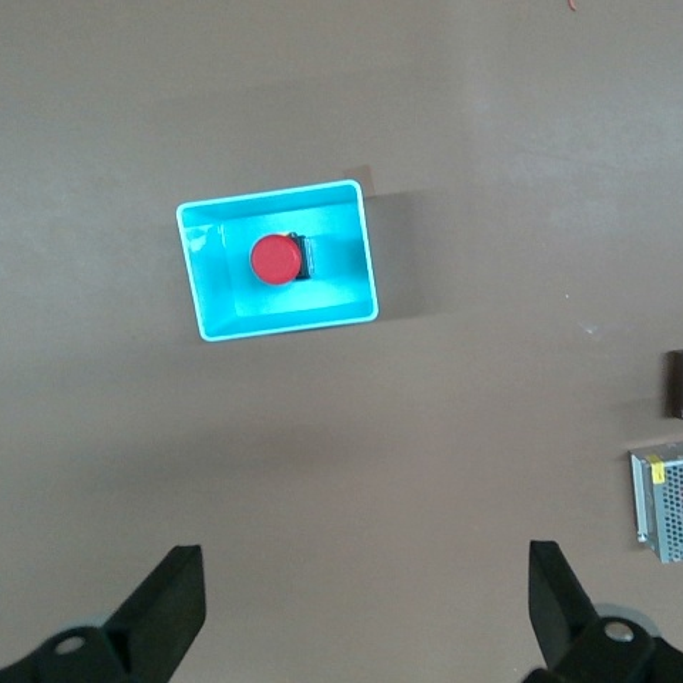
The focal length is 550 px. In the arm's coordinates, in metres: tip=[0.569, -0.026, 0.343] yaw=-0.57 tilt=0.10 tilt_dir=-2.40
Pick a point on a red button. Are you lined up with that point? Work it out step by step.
Red button: pixel (275, 255)
Going straight down, the gripper lands at: (403, 344)
Offset right in the picture ≈ -0.092 m
Offset up in the picture ≈ 0.085 m
Picture right, in the arm's axes = (cos(yaw), sin(yaw)) = (cos(-0.57), sin(-0.57)) = (0.842, -0.540)
Picture up, in the arm's axes = (-sin(yaw), cos(yaw)) = (0.540, 0.842)
Move = offset right · picture right + offset up · picture up = -0.092 · (0.842, -0.540) + 0.085 · (0.540, 0.842) = (-0.032, 0.121) m
Goal = tip + move = (0.569, -0.026) + (-0.032, 0.121) = (0.537, 0.095) m
Distance to move = √((-0.032)² + 0.121²) = 0.125 m
Lined up (within 0.02 m)? 0.125 ≥ 0.02, so no
